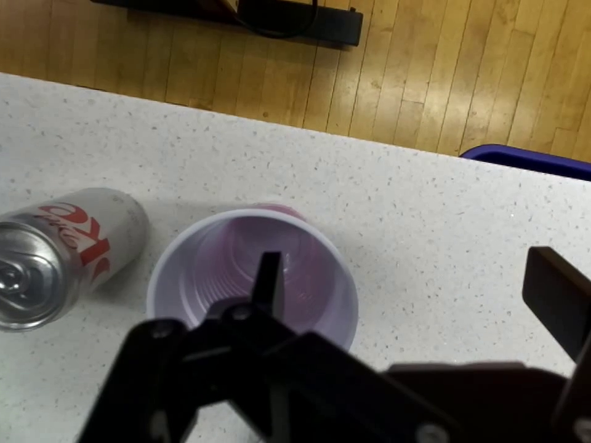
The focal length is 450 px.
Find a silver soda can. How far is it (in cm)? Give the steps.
Location: (40, 254)
Edge pixels: (29, 206), (72, 305)
Span in the image = sqrt((72 - 29)**2 + (305 - 206)**2) = 108 px
Real span ~ 5.3 cm
Depth = focal length * real span / span in the image = 450 * 5.3 / 108 = 22.1 cm
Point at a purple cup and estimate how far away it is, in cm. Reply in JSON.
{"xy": [207, 263], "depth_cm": 26.6}
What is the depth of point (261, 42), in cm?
111.8
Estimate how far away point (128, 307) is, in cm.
32.8
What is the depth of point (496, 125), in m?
1.161
